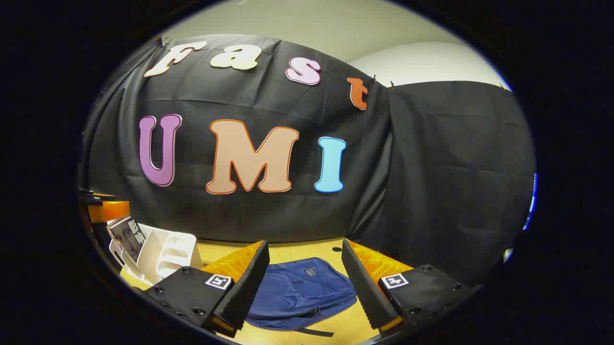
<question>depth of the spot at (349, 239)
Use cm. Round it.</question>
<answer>Its depth is about 87 centimeters.</answer>
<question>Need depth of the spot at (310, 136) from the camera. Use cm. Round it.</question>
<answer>About 64 centimeters from the camera.</answer>
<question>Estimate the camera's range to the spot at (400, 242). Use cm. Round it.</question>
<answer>Estimated at 82 centimeters.</answer>
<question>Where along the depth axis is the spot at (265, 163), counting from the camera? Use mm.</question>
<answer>About 557 millimeters from the camera.</answer>
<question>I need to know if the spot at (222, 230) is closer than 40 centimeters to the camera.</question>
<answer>no</answer>
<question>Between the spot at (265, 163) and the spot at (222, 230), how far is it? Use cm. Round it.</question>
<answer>It's about 37 centimeters.</answer>
